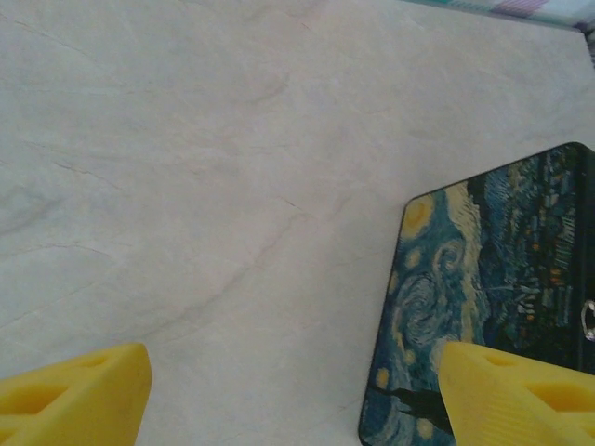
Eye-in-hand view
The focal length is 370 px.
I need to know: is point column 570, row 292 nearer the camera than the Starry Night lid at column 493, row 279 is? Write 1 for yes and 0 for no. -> 1
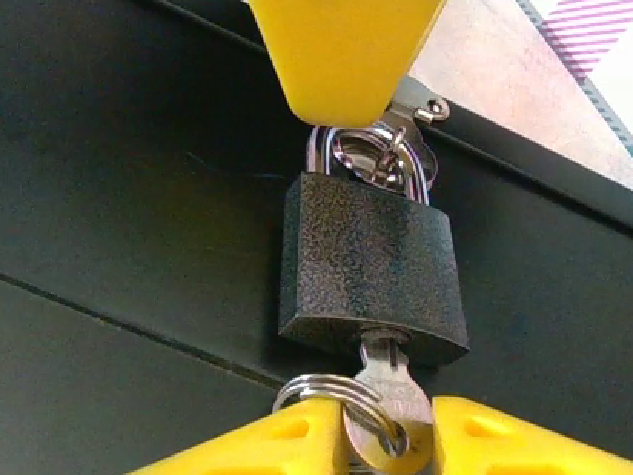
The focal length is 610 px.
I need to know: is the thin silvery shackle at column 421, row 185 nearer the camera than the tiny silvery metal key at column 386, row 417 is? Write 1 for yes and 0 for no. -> 0
